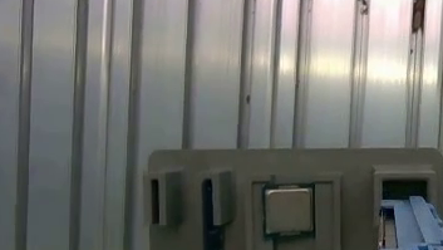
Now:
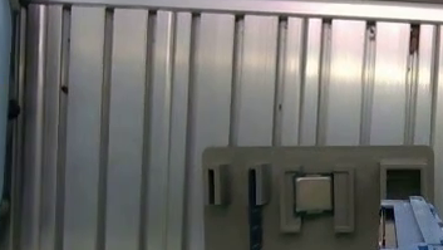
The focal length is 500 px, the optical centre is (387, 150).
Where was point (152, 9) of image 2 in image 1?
out of view
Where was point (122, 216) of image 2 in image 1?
[46, 239]
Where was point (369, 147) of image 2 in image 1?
[360, 150]
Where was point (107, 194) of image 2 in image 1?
[27, 211]
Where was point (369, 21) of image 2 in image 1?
out of view
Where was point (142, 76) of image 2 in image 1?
[71, 60]
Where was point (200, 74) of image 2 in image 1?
[145, 59]
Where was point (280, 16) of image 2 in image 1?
out of view
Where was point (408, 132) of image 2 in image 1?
[410, 135]
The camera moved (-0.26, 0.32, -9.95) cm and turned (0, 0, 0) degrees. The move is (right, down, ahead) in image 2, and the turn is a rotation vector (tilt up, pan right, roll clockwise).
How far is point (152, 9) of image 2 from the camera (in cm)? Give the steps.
Match in image 1: out of view, so can't triangulate
Depth ≈ 45.4 cm
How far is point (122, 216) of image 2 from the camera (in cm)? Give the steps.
Match in image 1: (46, 239)
Lens distortion: too large to triangulate
Depth ≈ 45.8 cm
